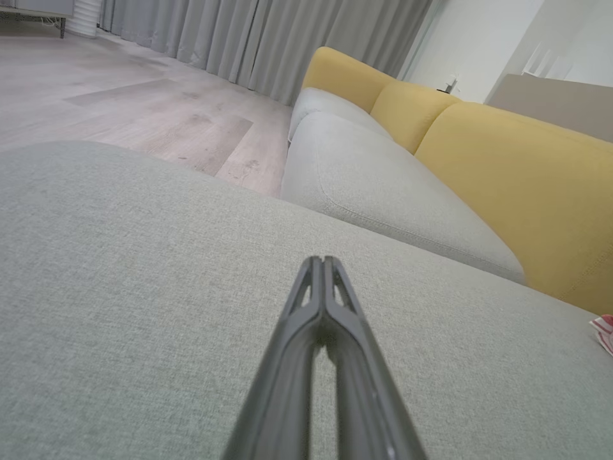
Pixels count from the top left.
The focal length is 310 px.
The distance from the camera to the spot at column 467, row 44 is 2.1 m.
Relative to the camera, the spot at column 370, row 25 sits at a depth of 3.2 m.
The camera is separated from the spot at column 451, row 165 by 1.3 m.
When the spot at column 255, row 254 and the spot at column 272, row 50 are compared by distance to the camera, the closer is the spot at column 255, row 254.
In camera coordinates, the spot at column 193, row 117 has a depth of 1.8 m.
